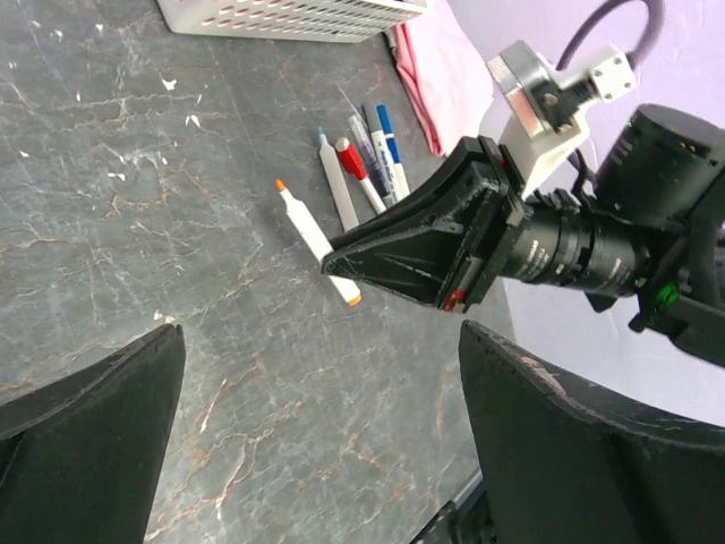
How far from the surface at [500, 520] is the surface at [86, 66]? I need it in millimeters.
Approx. 269 mm

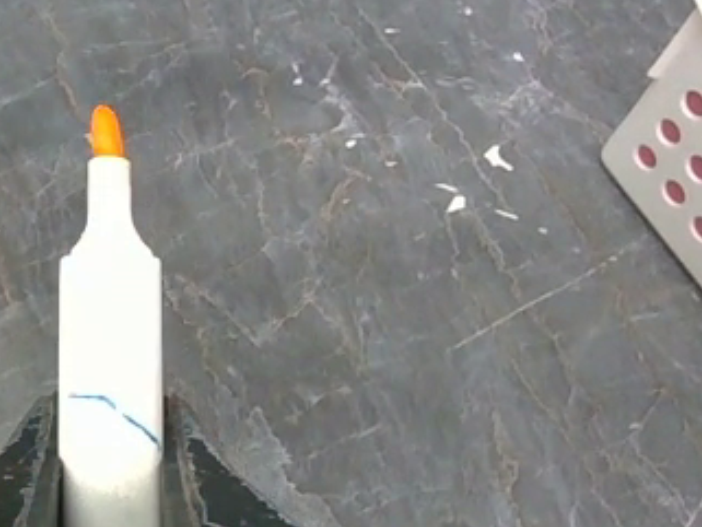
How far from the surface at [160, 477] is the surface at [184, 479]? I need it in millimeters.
Approx. 6 mm

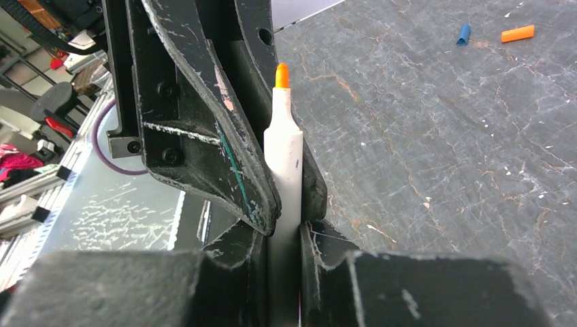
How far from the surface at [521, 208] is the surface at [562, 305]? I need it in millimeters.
Approx. 77 mm

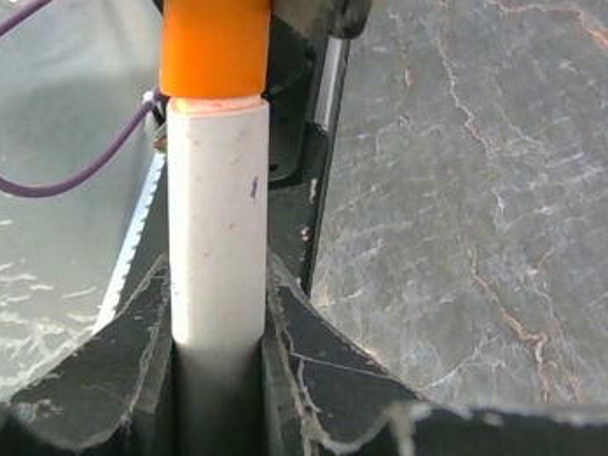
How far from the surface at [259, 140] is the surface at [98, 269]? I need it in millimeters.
Approx. 397 mm

